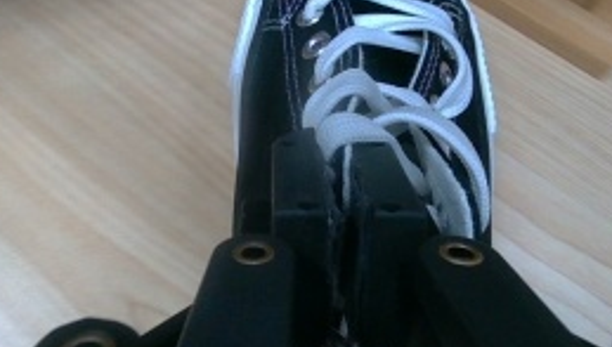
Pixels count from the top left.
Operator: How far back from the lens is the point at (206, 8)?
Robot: It's about 0.210 meters away.
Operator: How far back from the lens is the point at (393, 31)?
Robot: It's about 0.150 meters away.
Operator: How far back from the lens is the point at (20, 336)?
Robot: It's about 0.154 meters away.
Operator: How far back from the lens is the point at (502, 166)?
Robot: It's about 0.201 meters away.
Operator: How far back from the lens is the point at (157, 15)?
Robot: It's about 0.205 meters away.
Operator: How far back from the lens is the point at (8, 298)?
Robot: It's about 0.157 meters away.
